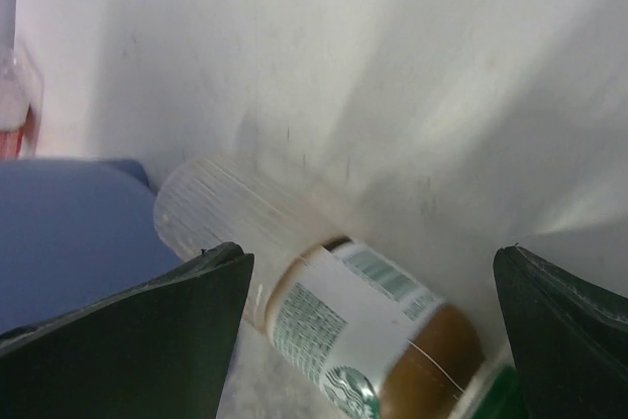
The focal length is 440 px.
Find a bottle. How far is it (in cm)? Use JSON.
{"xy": [373, 335], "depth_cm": 13.3}
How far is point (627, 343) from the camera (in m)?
0.072
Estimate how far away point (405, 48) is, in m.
0.161
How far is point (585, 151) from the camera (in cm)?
13.2
